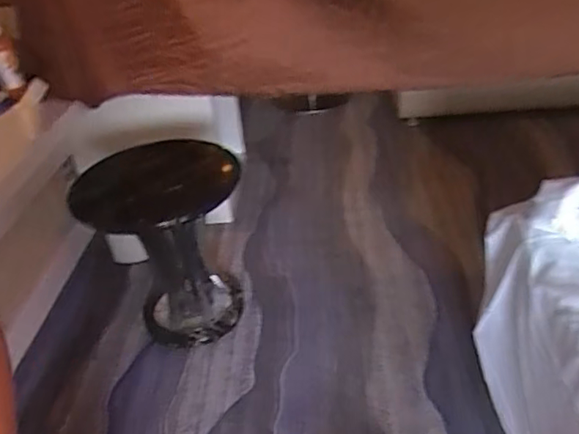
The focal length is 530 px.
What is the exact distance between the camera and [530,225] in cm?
119.1

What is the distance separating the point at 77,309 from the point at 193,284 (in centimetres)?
39.2

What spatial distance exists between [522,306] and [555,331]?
151mm

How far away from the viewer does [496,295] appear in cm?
125.2

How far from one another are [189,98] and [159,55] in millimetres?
167

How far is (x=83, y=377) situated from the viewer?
1553 millimetres

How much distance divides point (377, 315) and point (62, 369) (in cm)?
96.9

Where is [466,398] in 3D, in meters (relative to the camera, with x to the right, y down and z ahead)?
(0.461, 0.472, 1.384)

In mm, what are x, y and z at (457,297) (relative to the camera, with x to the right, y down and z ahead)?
(603, 288, 1906)

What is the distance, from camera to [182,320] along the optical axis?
67.34 inches

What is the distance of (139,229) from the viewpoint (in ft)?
4.287

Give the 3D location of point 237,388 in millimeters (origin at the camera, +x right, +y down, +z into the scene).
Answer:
(-147, 483, 1494)

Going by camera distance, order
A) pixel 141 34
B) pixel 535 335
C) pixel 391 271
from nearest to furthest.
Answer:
pixel 535 335 → pixel 141 34 → pixel 391 271

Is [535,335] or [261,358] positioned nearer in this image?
[535,335]

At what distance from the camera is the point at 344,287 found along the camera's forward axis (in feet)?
5.851

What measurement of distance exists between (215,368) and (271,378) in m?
0.182

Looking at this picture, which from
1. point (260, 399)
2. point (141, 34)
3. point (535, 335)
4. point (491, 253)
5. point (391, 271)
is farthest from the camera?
point (391, 271)

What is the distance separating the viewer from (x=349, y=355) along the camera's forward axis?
157.9 centimetres

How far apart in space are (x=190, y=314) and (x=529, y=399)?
101.7 centimetres

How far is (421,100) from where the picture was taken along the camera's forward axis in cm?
249.8

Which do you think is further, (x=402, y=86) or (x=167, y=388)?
(x=402, y=86)

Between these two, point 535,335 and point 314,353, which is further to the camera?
point 314,353

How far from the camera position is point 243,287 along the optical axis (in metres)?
1.851
